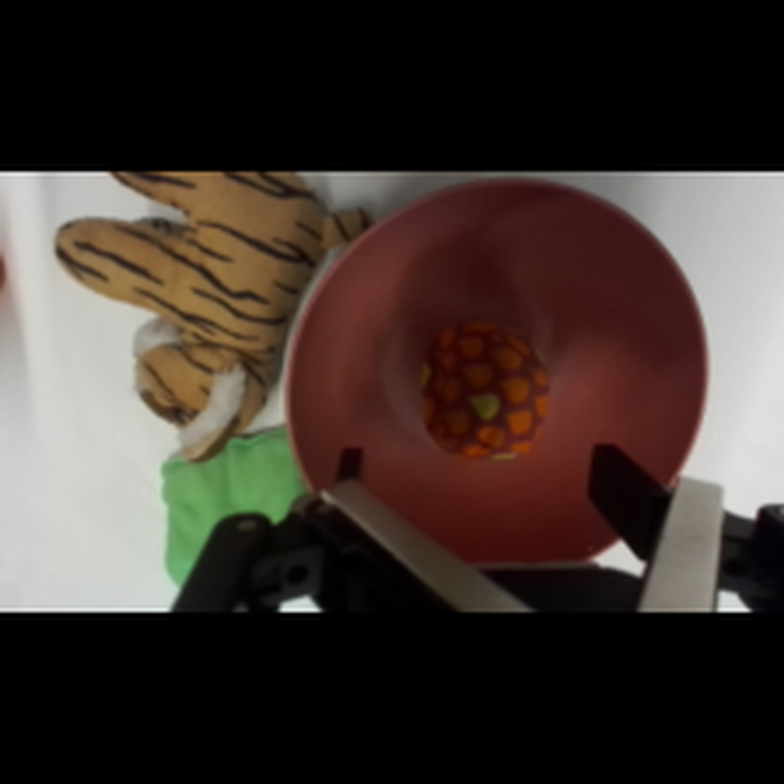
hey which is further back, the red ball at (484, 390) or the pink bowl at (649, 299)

The red ball

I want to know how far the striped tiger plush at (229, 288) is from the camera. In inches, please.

6.3 inches

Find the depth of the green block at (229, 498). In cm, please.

21.9 centimeters

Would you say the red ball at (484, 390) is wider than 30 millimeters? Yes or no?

Yes

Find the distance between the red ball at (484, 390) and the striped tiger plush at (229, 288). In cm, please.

12.9 centimeters

